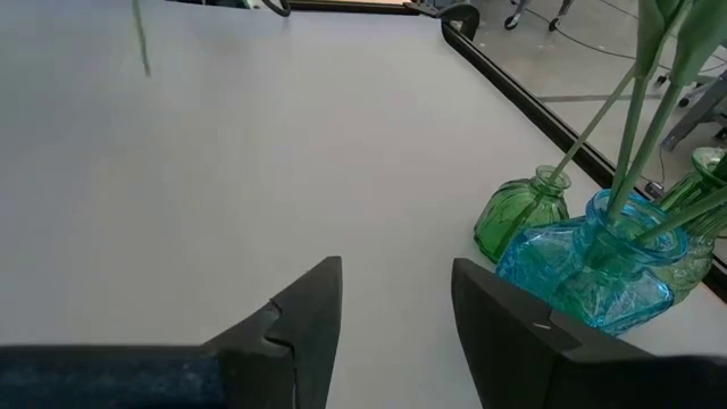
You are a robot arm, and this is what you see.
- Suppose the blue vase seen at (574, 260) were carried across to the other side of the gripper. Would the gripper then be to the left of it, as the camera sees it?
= no
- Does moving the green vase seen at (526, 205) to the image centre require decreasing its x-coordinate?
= yes
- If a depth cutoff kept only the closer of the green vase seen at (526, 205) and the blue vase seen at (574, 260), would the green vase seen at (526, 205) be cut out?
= yes
